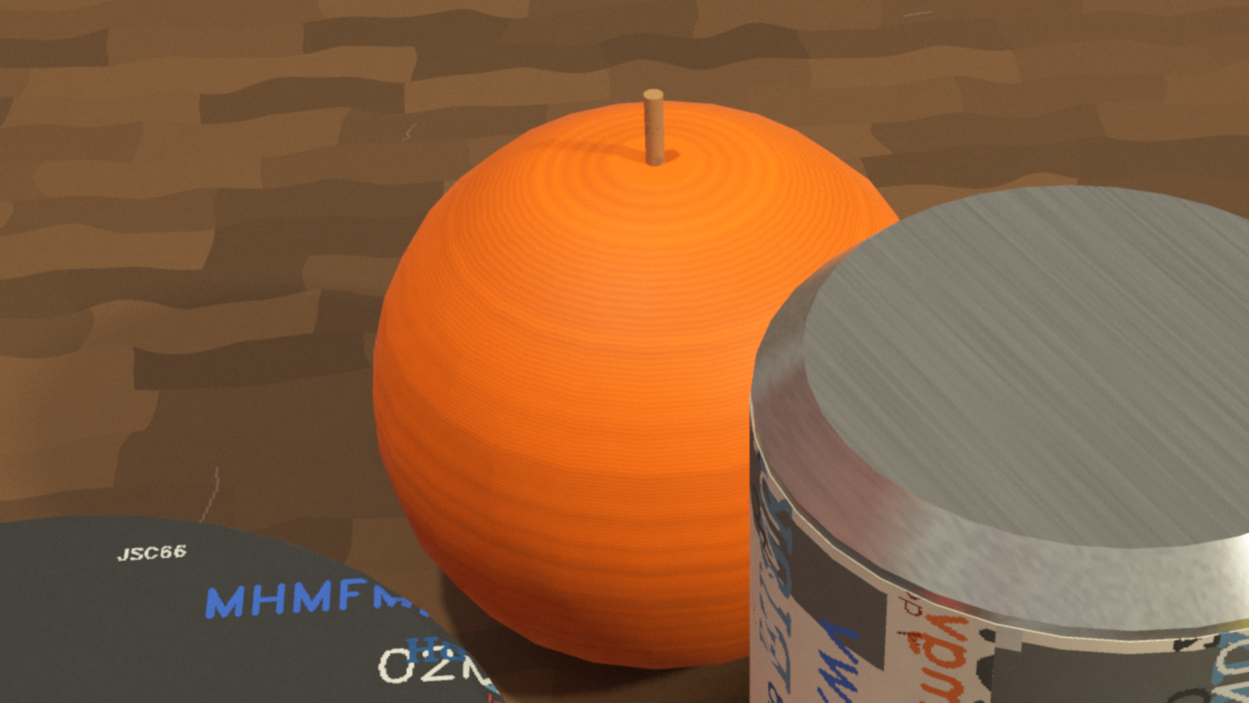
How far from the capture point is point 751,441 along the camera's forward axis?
0.638ft

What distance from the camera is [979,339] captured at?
0.192m

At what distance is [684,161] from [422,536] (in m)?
0.062

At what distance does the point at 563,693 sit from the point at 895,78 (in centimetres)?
17.2

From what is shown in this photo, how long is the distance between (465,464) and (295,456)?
0.082 metres

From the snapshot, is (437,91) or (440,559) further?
(437,91)

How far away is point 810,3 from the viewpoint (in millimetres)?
498

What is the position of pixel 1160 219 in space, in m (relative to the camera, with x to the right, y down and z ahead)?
(0.044, -0.011, 0.203)

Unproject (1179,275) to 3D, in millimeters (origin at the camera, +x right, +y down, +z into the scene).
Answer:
(44, -6, 197)

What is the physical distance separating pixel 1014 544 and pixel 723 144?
15.8cm

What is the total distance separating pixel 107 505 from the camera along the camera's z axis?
384mm

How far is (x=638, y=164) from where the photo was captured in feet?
1.053

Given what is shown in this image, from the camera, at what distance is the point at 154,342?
41.6 cm

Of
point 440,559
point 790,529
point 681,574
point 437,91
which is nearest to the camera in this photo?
point 790,529

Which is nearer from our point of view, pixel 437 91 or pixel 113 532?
pixel 113 532

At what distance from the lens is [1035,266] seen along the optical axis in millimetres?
199

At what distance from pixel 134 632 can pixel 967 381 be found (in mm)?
72

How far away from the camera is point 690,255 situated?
0.309 m

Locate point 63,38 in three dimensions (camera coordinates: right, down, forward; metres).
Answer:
(-0.112, -0.063, 0.496)

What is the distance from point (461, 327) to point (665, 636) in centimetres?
4.8

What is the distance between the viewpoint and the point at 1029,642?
0.571 ft

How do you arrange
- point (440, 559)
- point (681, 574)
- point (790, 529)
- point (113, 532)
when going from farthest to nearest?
point (440, 559)
point (681, 574)
point (113, 532)
point (790, 529)

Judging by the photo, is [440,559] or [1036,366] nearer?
[1036,366]
